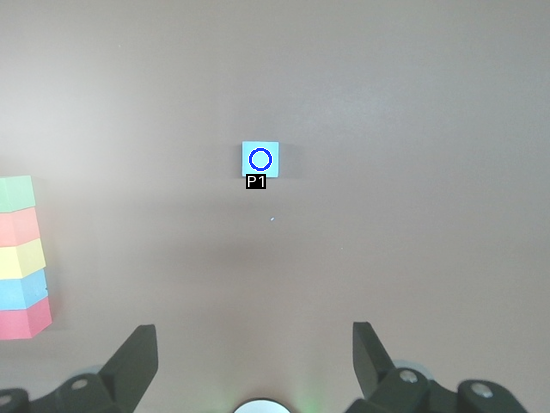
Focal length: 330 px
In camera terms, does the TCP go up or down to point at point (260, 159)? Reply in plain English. Up, toward point (260, 159).
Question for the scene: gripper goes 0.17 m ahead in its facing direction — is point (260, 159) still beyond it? yes
